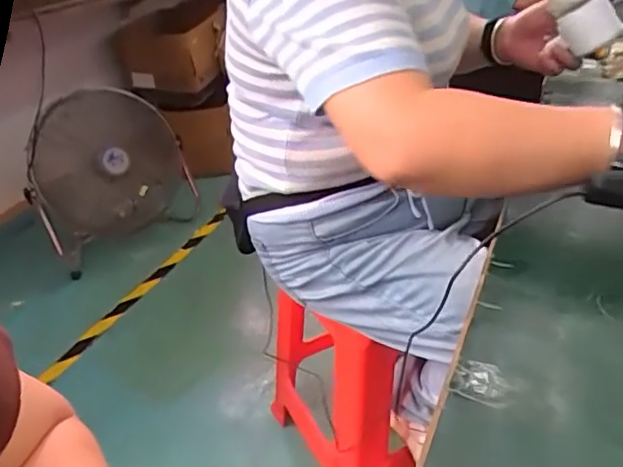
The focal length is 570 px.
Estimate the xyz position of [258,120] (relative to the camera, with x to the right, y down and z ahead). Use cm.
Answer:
(-6.6, -14.1, 70.5)

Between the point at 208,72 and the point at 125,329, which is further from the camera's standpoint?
the point at 208,72

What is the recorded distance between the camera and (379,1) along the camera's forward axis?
19.46 inches

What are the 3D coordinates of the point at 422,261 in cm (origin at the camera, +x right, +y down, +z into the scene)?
(13.6, 3.4, 69.2)

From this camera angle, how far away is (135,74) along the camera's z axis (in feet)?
6.468

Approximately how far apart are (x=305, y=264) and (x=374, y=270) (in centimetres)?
9.8

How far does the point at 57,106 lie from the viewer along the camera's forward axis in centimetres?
150.8

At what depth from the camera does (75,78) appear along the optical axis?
151.1 cm

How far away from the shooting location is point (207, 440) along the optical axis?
124.2 cm

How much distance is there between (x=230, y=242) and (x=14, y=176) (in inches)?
24.21

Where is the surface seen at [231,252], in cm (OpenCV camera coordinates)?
(-24.0, 5.5, 168.8)

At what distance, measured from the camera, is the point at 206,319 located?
156.2 centimetres

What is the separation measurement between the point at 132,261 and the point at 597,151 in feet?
5.523

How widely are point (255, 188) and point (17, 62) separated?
0.980m

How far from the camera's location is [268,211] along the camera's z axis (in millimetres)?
749

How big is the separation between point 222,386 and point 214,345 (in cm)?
15.0

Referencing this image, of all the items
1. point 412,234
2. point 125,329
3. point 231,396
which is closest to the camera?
point 412,234

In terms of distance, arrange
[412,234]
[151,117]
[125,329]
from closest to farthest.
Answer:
[412,234], [125,329], [151,117]

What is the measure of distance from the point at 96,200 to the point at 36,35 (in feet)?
1.522

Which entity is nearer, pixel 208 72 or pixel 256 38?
pixel 256 38

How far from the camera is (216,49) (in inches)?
80.80

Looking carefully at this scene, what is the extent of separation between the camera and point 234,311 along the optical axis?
161.0 cm

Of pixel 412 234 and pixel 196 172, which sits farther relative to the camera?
pixel 196 172
